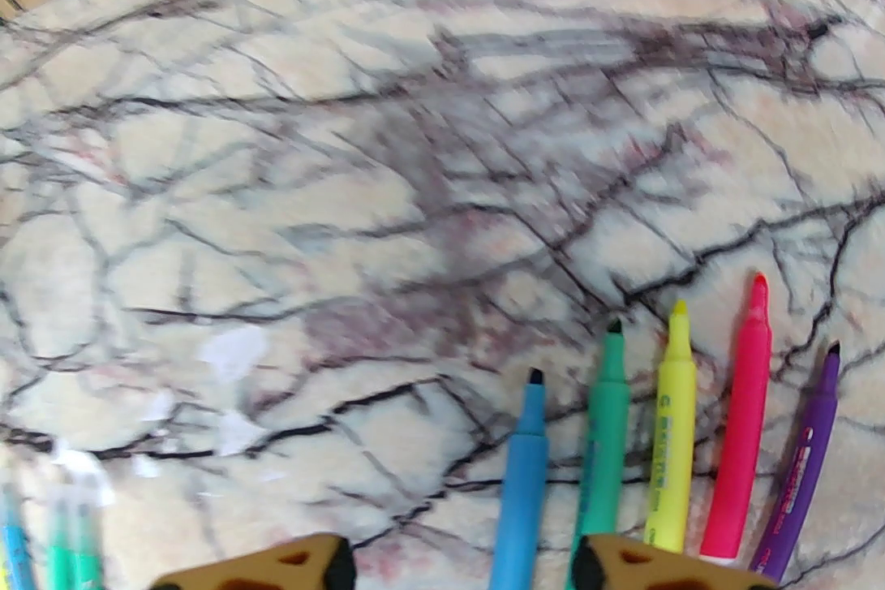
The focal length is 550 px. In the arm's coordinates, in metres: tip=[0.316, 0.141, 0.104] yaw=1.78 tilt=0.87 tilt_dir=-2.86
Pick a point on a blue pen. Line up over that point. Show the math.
Blue pen: at (528, 445)
Going straight down, the gripper lands at: (499, 491)
Error right in the picture ≈ 0.011 m
Error up in the picture ≈ 0.017 m
Picture right, in the arm's axes = (cos(yaw), sin(yaw)) = (cos(1.78), sin(1.78)) = (-0.208, 0.978)
Picture up, in the arm's axes = (-sin(yaw), cos(yaw)) = (-0.978, -0.208)
Move = error right · picture right + error up · picture up = 0.011 · (-0.208, 0.978) + 0.017 · (-0.978, -0.208) = (-0.019, 0.007) m
Target = tip + move = (0.316, 0.141) + (-0.019, 0.007) = (0.297, 0.148) m
Distance to move = √((-0.019)² + 0.007²) = 0.02025 m
Lined up before moving (within 0.02 m)? 0.02025 ≥ 0.02, so no
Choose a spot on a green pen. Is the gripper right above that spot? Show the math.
Green pen: at (611, 395)
Going straight down, the gripper lands at: (499, 491)
Error right in the picture ≈ 0.041 m
Error up in the picture ≈ 0.033 m
Picture right, in the arm's axes = (cos(yaw), sin(yaw)) = (cos(1.78), sin(1.78)) = (-0.208, 0.978)
Picture up, in the arm's axes = (-sin(yaw), cos(yaw)) = (-0.978, -0.208)
Move = error right · picture right + error up · picture up = 0.041 · (-0.208, 0.978) + 0.033 · (-0.978, -0.208) = (-0.041, 0.033) m
Target = tip + move = (0.316, 0.141) + (-0.041, 0.033) = (0.275, 0.174) m
Distance to move = √((-0.041)² + 0.033²) = 0.053 m
Lined up (within 0.02 m)? 0.053 ≥ 0.02, so no
